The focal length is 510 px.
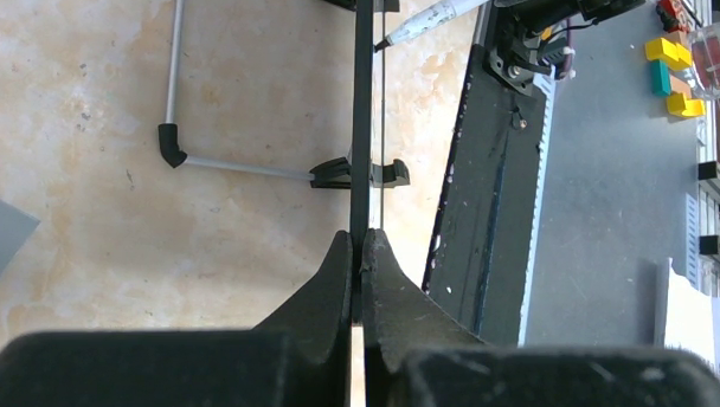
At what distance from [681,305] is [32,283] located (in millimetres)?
708

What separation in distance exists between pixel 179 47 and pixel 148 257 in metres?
0.128

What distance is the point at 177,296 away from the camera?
290mm

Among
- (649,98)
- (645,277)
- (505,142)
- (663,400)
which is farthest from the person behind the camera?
(649,98)

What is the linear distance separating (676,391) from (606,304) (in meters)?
0.604

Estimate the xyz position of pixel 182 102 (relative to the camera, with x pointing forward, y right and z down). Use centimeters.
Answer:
(30.6, -10.7, -6.2)

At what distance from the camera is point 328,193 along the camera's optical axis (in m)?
0.364

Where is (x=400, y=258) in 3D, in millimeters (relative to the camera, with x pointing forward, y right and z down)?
(400, 31, 42)

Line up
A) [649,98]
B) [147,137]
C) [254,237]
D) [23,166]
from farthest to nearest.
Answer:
[649,98] > [254,237] > [147,137] > [23,166]

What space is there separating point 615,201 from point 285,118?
454 millimetres

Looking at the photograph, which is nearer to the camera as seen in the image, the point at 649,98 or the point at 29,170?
the point at 29,170

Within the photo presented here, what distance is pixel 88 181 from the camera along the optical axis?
0.270 metres

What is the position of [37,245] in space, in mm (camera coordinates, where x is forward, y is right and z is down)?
(252, -159, 21)

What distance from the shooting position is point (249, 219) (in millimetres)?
324

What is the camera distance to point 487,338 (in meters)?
0.439

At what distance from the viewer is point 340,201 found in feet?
1.211

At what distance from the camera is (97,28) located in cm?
28.1

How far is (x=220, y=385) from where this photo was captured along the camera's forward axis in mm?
33

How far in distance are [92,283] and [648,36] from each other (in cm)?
83.2

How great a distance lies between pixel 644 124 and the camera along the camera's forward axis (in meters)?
0.708

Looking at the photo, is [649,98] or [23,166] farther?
[649,98]

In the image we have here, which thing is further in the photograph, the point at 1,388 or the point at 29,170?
the point at 29,170

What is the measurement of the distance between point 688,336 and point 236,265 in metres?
0.615
